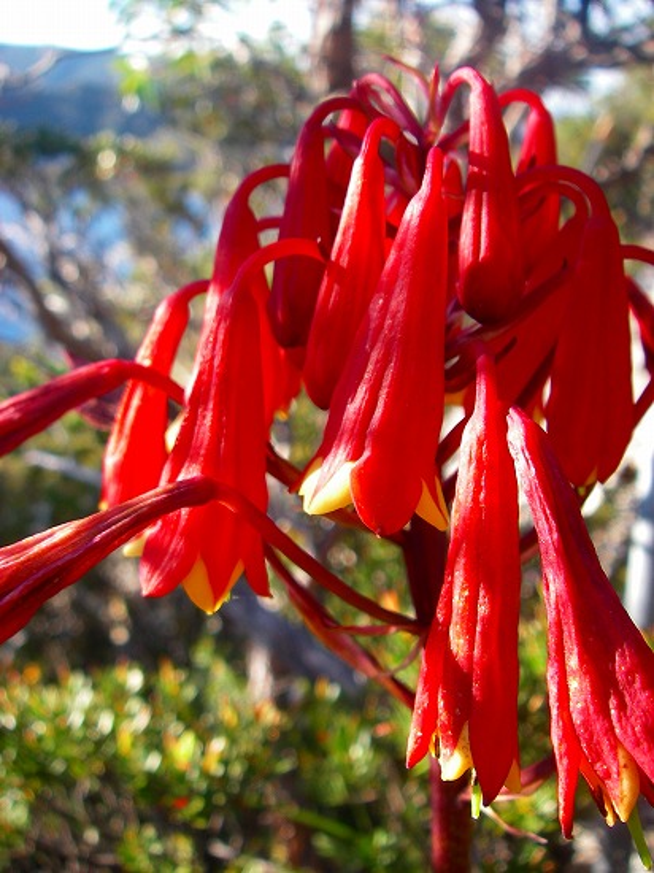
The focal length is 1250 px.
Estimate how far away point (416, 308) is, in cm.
13.0
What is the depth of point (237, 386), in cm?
14.0
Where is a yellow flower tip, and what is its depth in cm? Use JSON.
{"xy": [626, 784], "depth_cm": 11.4}
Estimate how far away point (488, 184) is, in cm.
13.9
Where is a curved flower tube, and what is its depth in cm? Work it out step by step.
Pixel: (477, 616)
Opposite edges: (483, 797), (489, 359)
Apparent size = sqrt((489 - 483)**2 + (797 - 359)**2) = 438 px
Real size ~ 4.2 cm
Depth = focal length * real size / apparent size = 1250 * 4.2 / 438 = 12.0 cm
